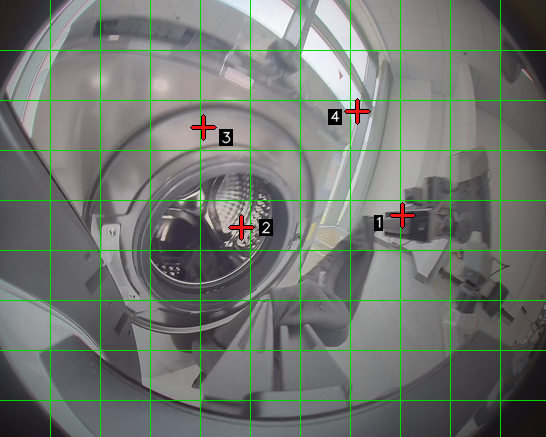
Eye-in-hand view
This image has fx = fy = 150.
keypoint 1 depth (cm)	20.8
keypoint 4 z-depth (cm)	149.8
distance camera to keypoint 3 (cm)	15.0
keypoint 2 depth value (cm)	63.8
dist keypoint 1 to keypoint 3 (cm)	33.4
